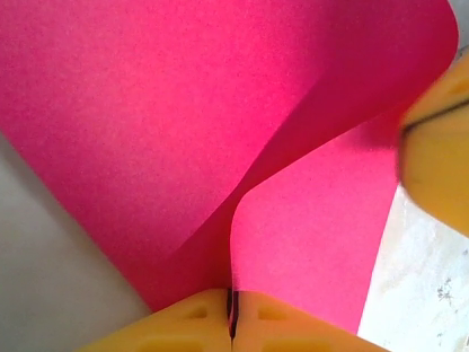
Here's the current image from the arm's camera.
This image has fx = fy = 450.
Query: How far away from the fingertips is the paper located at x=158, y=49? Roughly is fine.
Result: 6 centimeters.
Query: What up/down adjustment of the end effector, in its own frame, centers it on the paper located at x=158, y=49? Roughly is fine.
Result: Up: 5 centimeters.
